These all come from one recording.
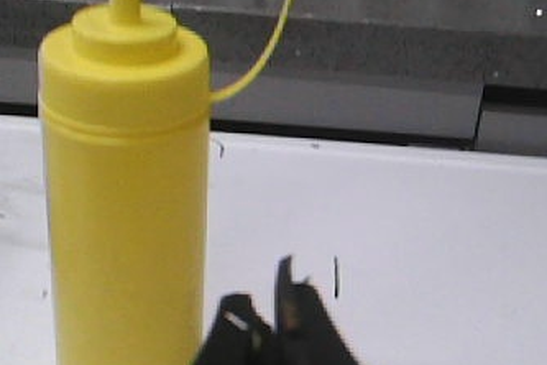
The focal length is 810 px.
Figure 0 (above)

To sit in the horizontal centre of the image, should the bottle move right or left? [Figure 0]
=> Right
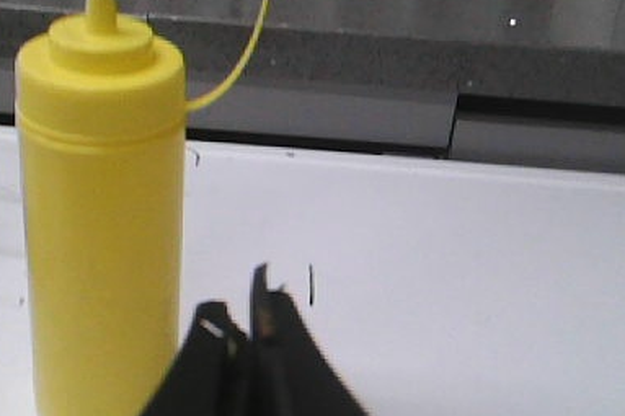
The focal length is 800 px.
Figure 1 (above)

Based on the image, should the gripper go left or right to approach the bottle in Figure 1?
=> Left
